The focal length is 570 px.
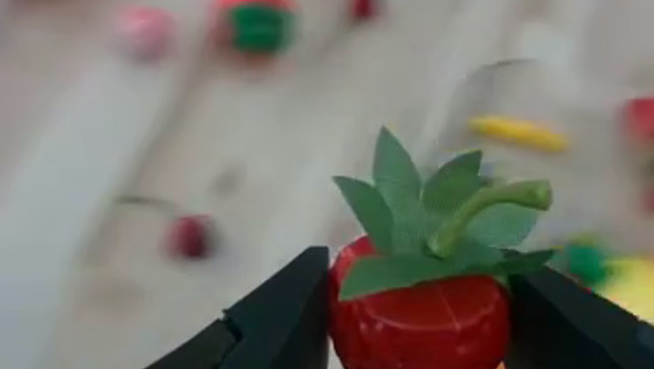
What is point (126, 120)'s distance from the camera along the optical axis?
30.4 centimetres

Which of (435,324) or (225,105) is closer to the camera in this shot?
(435,324)

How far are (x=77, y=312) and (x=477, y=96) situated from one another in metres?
0.26

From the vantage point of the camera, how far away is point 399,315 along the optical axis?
3.32 inches

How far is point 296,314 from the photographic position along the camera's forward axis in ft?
0.25

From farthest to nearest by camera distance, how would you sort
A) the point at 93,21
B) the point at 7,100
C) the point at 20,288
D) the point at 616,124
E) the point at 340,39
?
the point at 616,124 → the point at 340,39 → the point at 93,21 → the point at 7,100 → the point at 20,288

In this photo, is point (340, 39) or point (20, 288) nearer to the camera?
point (20, 288)

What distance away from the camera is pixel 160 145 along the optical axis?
0.996 ft

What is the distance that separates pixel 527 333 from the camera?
0.278ft

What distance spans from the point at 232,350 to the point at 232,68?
0.903ft

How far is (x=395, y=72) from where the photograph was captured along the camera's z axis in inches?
13.67

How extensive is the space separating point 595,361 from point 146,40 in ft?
0.94

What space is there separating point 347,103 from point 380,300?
0.839 feet

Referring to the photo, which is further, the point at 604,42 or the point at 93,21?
the point at 604,42

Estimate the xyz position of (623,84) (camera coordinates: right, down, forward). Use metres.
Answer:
(0.210, -0.071, 0.385)

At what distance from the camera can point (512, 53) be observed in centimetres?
37.1

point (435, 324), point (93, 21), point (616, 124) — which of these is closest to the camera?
point (435, 324)

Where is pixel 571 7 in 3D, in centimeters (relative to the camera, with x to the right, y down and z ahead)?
(17.7, -12.8, 39.4)

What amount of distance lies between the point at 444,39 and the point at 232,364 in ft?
1.09

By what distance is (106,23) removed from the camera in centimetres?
31.7

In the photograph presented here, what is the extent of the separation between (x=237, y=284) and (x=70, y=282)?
0.08m

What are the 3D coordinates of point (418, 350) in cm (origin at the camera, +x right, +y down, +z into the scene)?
(1.4, 2.5, 8.3)

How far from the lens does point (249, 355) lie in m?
0.07
